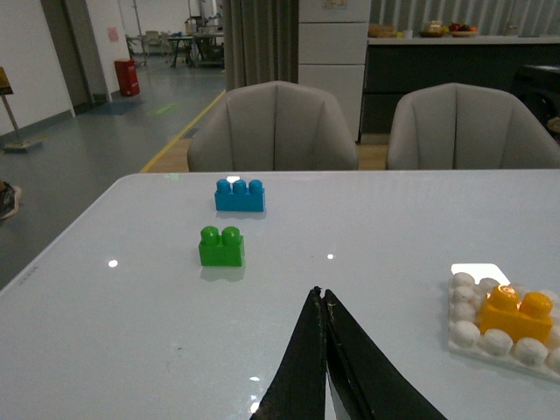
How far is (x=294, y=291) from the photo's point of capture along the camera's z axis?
1.600 ft

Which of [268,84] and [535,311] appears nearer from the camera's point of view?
[535,311]

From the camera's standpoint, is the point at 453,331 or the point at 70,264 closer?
the point at 453,331

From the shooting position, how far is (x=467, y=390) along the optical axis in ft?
1.142

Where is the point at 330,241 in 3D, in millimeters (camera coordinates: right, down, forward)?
(87, 45, 602)

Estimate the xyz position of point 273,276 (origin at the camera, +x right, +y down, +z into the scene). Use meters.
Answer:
(-0.009, 0.091, 0.515)

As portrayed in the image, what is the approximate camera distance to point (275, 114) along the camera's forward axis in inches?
40.61

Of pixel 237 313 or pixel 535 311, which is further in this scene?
pixel 237 313

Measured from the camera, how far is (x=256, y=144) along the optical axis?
1.048 m

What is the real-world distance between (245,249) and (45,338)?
0.293m

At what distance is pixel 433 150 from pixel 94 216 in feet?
2.916

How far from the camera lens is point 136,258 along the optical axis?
0.563m

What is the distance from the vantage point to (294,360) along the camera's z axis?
0.071 m

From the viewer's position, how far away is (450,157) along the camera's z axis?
100.3 cm

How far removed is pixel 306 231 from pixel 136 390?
0.367 meters

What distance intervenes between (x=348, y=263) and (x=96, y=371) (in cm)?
36.2

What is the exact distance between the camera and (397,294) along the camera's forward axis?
1.570ft

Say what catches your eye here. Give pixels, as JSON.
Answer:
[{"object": "stand", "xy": [5, 84]}]
